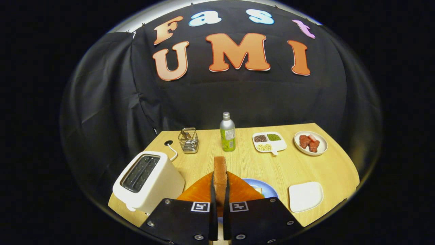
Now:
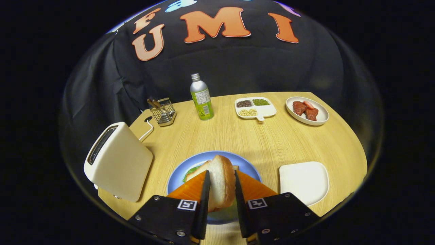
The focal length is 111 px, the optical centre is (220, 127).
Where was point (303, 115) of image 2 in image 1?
[307, 147]
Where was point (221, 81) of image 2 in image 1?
[238, 112]
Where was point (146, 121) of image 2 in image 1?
[167, 144]
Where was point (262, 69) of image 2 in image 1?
[275, 103]
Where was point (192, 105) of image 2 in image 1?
[214, 136]
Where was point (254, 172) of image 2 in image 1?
[274, 192]
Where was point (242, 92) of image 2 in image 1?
[257, 124]
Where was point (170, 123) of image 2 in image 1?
[195, 151]
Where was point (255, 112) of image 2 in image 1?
[270, 147]
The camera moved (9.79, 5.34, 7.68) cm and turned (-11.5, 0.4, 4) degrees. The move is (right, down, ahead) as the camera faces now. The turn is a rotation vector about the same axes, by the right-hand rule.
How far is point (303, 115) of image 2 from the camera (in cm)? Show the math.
Same point in image 1: (307, 147)
Lens distortion: too large to triangulate
Depth by eye ≈ 36.2 cm
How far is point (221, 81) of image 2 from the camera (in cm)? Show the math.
Same point in image 1: (238, 112)
Lens distortion: too large to triangulate
Depth by eye ≈ 61.0 cm
